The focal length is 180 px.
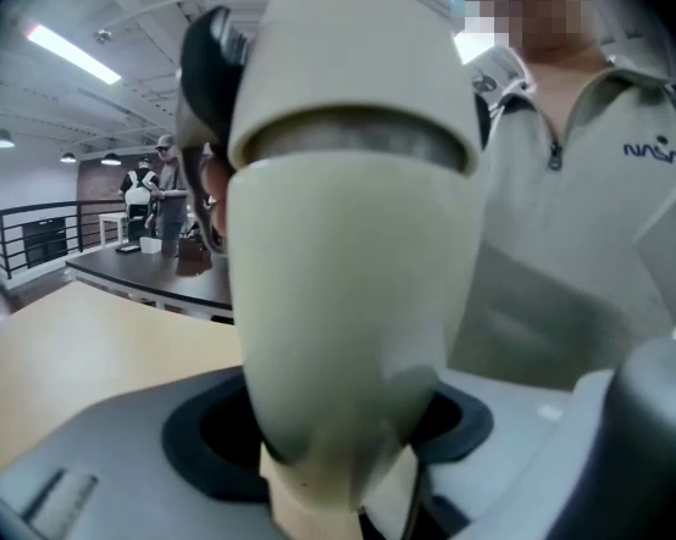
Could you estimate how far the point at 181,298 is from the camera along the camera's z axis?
525 millimetres

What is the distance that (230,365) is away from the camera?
34.1cm

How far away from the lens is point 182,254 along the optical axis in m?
0.785

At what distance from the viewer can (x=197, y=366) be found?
0.994 feet

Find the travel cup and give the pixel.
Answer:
[353,323]

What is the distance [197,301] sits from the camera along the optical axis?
539 millimetres

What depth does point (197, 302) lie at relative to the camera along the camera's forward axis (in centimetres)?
53.9

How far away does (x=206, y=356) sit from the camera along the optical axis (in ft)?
1.109
